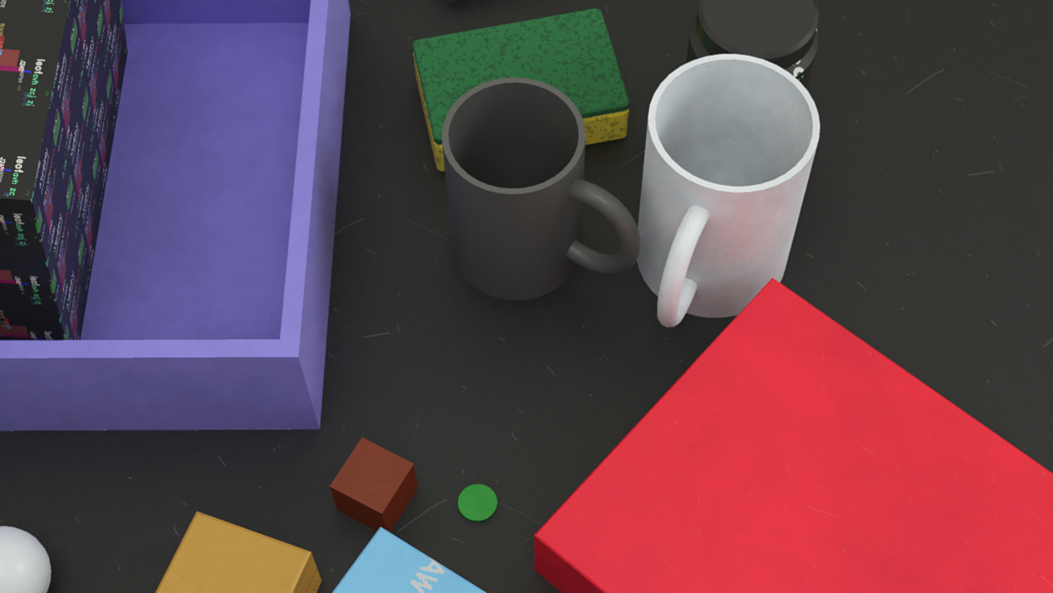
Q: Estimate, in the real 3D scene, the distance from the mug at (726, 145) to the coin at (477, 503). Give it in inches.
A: 8.6 inches
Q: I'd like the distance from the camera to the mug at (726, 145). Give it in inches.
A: 30.7 inches
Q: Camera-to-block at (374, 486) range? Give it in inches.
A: 27.8 inches
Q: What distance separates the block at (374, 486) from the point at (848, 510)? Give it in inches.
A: 8.3 inches
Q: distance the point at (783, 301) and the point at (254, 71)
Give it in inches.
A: 12.8 inches
